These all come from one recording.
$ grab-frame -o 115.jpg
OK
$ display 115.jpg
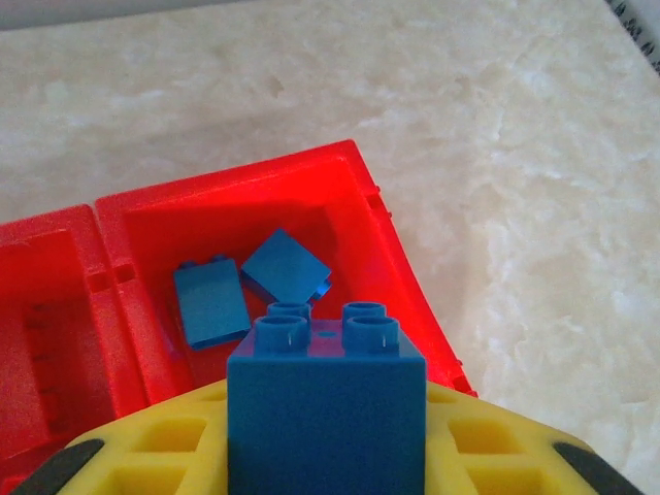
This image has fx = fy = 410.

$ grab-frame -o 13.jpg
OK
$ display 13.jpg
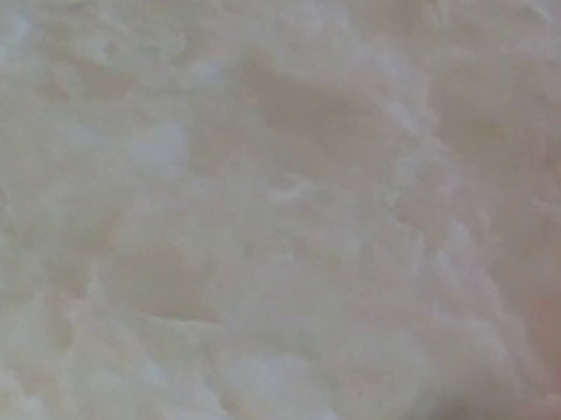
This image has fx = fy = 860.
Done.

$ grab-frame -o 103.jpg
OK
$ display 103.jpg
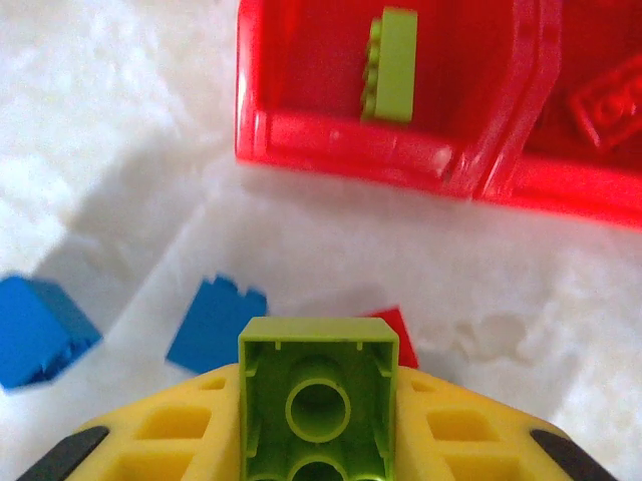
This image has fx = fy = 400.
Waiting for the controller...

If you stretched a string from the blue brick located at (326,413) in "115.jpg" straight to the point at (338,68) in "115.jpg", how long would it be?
Approx. 30.2 cm.

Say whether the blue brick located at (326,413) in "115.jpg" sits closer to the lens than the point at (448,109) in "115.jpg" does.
Yes.

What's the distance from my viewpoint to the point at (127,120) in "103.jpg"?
Approx. 22.2 cm.

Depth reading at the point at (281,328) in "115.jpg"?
Approx. 6.6 cm.

